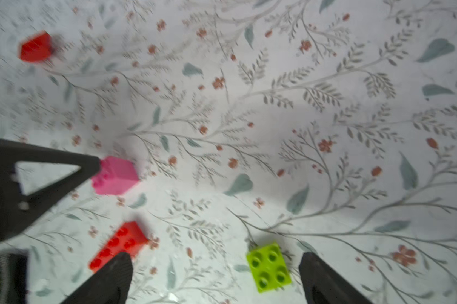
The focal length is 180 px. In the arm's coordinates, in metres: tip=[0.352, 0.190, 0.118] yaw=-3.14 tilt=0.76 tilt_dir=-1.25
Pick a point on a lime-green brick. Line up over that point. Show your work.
Lime-green brick: at (268, 266)
Going straight down, the gripper lands at: (245, 236)
Error right in the picture ≈ 0.022 m
Error up in the picture ≈ -0.020 m
Picture right, in the arm's axes = (cos(yaw), sin(yaw)) = (cos(-3.14), sin(-3.14)) = (-1.000, -0.002)
Picture up, in the arm's axes = (-sin(yaw), cos(yaw)) = (0.002, -1.000)
Move = error right * picture right + error up * picture up = 0.022 * (-1.000, -0.002) + (-0.020) * (0.002, -1.000) = (-0.022, 0.020) m
New position = tip + move = (0.352, 0.190) + (-0.022, 0.020) = (0.330, 0.210) m
Distance to move = sqrt((-0.022)^2 + 0.020^2) = 0.030 m
Lined up before the move (within 0.02 m)? 0.030 >= 0.02, so no
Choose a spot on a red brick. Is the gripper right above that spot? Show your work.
Red brick: at (118, 245)
Going straight down, the gripper lands at: (245, 236)
Error right in the picture ≈ -0.145 m
Error up in the picture ≈ -0.014 m
Picture right, in the arm's axes = (cos(yaw), sin(yaw)) = (cos(-3.14), sin(-3.14)) = (-1.000, -0.002)
Picture up, in the arm's axes = (-sin(yaw), cos(yaw)) = (0.002, -1.000)
Move = error right * picture right + error up * picture up = -0.145 * (-1.000, -0.002) + (-0.014) * (0.002, -1.000) = (0.145, 0.014) m
New position = tip + move = (0.352, 0.190) + (0.145, 0.014) = (0.497, 0.204) m
Distance to move = sqrt(0.145^2 + 0.014^2) = 0.146 m
Lined up (within 0.02 m)? 0.146 >= 0.02, so no
